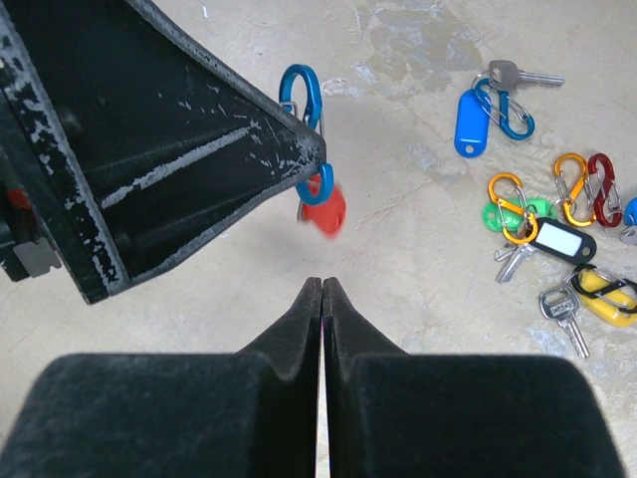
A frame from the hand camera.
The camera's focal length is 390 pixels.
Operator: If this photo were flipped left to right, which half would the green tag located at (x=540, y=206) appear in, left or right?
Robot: left
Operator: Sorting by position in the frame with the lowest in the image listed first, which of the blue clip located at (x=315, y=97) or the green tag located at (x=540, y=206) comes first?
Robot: the green tag
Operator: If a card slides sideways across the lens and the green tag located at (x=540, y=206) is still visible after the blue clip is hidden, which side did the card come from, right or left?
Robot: left
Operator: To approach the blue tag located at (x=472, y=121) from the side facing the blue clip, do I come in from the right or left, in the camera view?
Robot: left
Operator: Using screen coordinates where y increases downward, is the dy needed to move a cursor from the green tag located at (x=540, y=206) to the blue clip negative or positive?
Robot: negative
